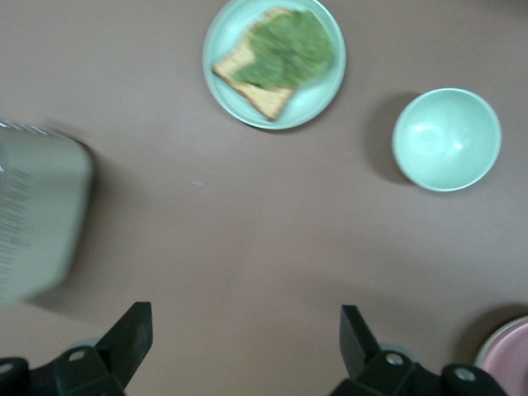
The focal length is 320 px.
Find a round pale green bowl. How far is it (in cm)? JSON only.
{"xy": [446, 139], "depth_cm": 45.7}
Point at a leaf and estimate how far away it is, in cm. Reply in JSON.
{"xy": [274, 62], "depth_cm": 43.9}
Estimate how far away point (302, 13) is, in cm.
44.0
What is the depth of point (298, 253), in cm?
49.4
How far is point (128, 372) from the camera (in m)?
0.126
